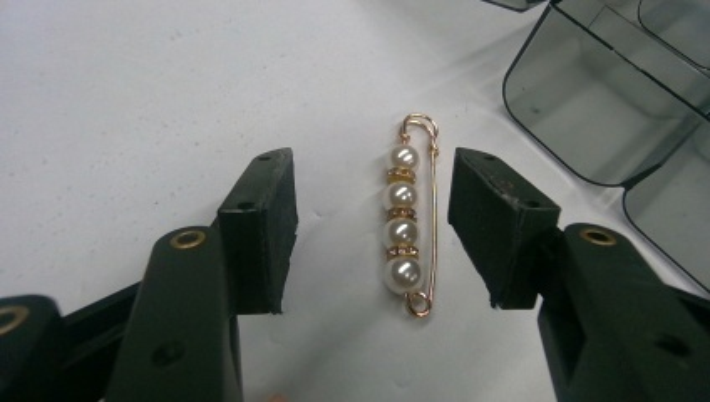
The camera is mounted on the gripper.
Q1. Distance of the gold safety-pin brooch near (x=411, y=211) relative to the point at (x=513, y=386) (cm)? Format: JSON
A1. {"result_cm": 5.9}

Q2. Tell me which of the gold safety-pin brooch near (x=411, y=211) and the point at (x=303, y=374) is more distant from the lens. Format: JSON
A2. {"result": "gold safety-pin brooch near (x=411, y=211)"}

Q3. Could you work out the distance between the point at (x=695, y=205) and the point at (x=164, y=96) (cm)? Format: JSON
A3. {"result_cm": 21.0}

